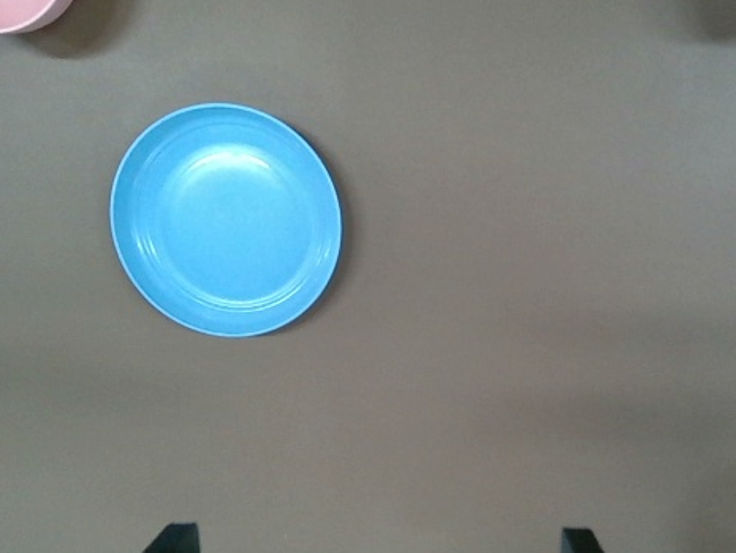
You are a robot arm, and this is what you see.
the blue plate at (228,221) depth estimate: 55.7 centimetres
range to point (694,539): 57.0 centimetres
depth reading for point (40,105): 56.3 centimetres
